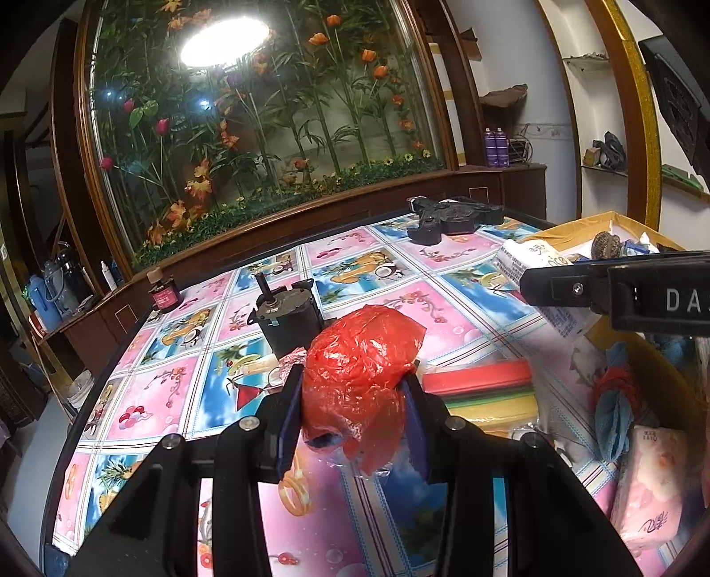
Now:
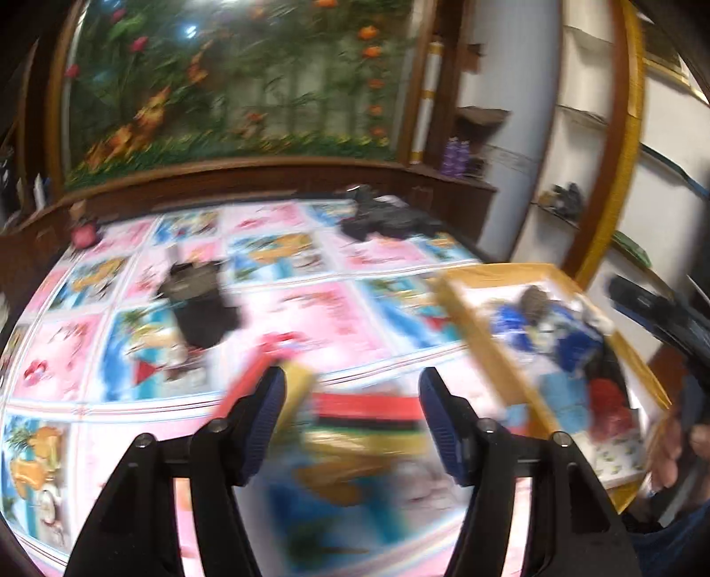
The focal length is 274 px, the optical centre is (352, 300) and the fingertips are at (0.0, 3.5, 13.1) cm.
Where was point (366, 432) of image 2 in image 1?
[481, 401]
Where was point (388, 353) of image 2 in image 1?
[485, 330]
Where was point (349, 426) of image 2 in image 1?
[465, 399]
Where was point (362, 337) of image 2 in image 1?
[456, 322]
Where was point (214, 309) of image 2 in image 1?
[310, 325]
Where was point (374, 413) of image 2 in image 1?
[487, 382]
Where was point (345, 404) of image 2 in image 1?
[454, 379]
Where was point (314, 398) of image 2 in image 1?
[423, 381]
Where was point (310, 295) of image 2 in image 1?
[399, 298]
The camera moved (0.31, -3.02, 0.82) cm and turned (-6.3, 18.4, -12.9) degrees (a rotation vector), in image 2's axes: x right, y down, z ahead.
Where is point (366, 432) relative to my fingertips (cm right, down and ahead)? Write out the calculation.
In image 1: (481, 401)
Lens distortion: significant, but it mostly cancels in the depth
Without the rotation = (481, 401) rotated by (6.3, -18.4, 12.9) degrees = (364, 376)
Parallax in y = 376 - 432 = -56 px
Pixels from centre = 376 - 300 = 76 px
Depth = (focal length · move down - pixels from centre · move ahead) / parallax = (274 · (-3.02) - 76 · 0.82) / (-56) = (-827.48 - 62.32) / (-56) = -889.8 / (-56) = 15.9 cm
Right of the camera ≈ 0.9 cm
Down from the camera ≈ 8.3 cm
Offset = (right, down, depth) - fingertips = (0.9, 8.3, 15.9) - (0.0, 3.5, 13.1) = (0.9, 4.8, 2.8) cm
Between the fingers? no
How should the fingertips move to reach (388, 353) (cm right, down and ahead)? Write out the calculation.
In image 1: (485, 330)
Lens distortion: too large to triangulate
Depth by eye ≈ 25.0 cm
Right of the camera = (x - centre x) · depth / focal length = (388 - 352) · 25.0 / 274 = 3.3 cm
Down from the camera = (y - centre y) · depth / focal length = (353 - 300) · 25.0 / 274 = 4.8 cm
Offset = (right, down, depth) - fingertips = (3.3, 4.8, 25.0) - (0.0, 3.5, 13.1) = (3.3, 1.3, 11.9) cm
Between the fingers? no
